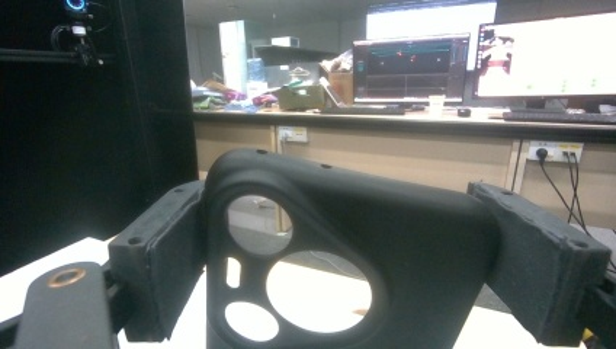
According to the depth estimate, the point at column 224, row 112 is 173cm from the camera.
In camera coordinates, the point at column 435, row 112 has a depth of 149cm.
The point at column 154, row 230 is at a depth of 7cm.
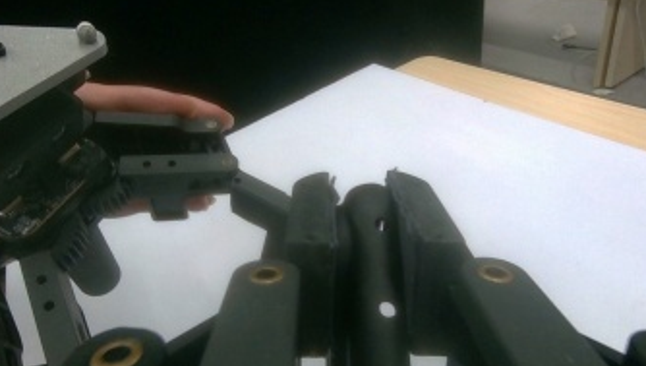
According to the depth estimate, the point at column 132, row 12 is 89cm from the camera.
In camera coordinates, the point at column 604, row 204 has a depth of 31cm.
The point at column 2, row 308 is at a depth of 14cm.
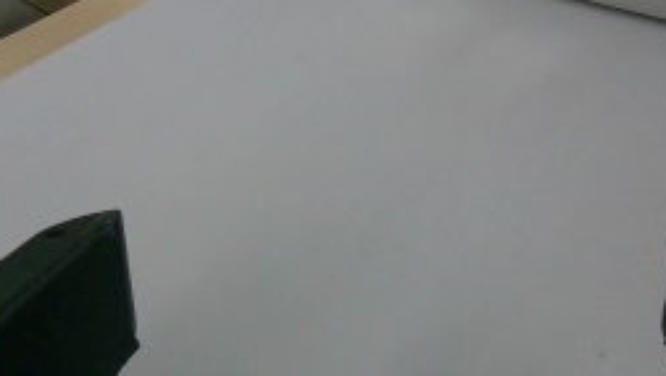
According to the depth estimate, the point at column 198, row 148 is 29cm from the camera.
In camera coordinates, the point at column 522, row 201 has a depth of 24cm.
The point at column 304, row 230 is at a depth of 24cm.
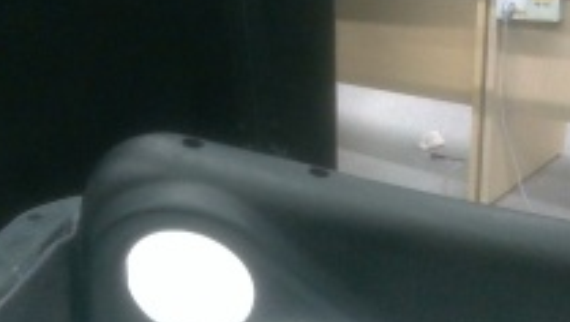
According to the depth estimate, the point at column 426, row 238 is 8cm from the camera.
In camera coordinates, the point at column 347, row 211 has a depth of 8cm.
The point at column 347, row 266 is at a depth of 8cm.
